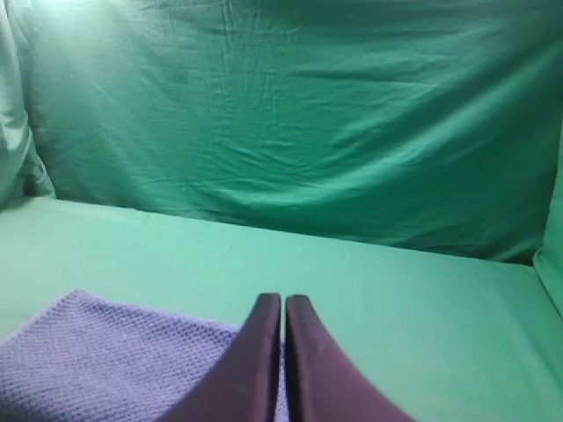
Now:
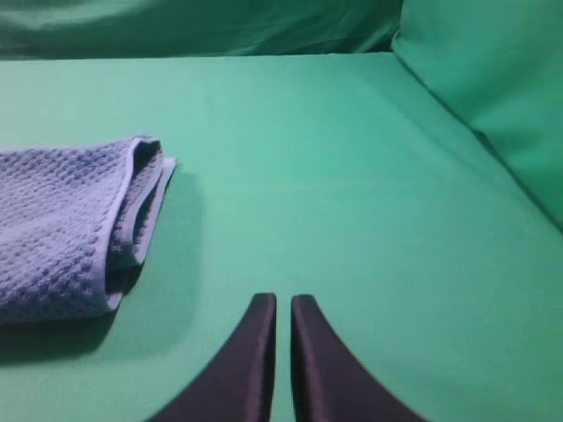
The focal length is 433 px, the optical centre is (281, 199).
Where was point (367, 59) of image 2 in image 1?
[507, 271]
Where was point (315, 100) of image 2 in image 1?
[453, 311]
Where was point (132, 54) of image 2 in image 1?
[307, 229]
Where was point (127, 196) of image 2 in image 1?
hidden
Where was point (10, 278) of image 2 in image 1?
out of view
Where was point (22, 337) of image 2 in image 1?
out of view
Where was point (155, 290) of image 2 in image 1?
out of view
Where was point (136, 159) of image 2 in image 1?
hidden
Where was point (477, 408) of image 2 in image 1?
out of view
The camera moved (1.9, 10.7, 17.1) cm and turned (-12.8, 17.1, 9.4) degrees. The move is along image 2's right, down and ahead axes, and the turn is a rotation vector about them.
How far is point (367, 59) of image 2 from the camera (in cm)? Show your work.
Same point in image 1: (507, 271)
Lens distortion: small
Corrected for the turn = (507, 271) rotated by (12.8, -17.1, -9.4) degrees = (361, 147)
Parallax in y = 147 - 59 = 88 px
Pixels from centre = 147 - 199 = -52 px
Depth = (focal length * move down - pixels from centre * move ahead) / parallax = (433 * 10.7 - (-52) * 17.1) / 88 = (4633.1 - (-889.2)) / 88 = 5522.3 / 88 = 62.8 cm
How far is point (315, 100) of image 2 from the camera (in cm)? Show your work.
Same point in image 1: (453, 311)
Lens distortion: small
Corrected for the turn = (453, 311) rotated by (12.8, -17.1, -9.4) degrees = (320, 191)
Parallax in y = 191 - 100 = 91 px
Pixels from centre = 191 - 199 = -8 px
Depth = (focal length * move down - pixels from centre * move ahead) / parallax = (433 * 10.7 - (-8) * 17.1) / 91 = (4633.1 - (-136.8)) / 91 = 4769.9 / 91 = 52.4 cm
